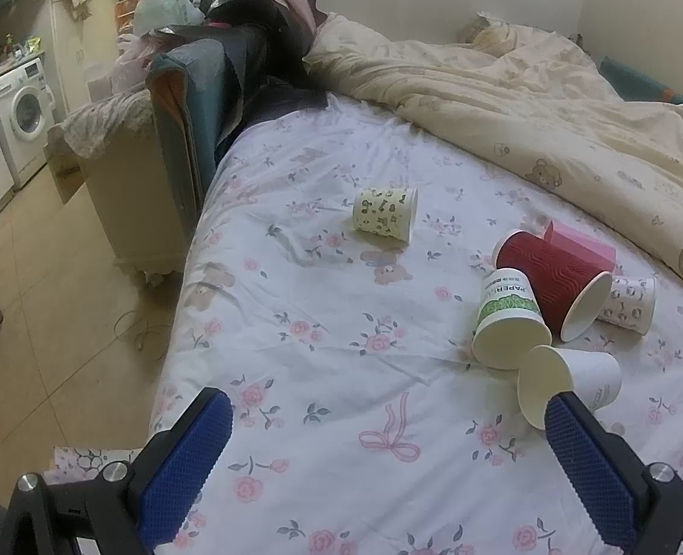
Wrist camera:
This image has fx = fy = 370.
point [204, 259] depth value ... 0.40 m.
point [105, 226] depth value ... 0.85 m.
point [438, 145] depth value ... 0.67 m.
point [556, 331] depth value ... 0.32 m.
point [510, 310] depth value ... 0.29 m.
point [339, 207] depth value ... 0.49 m.
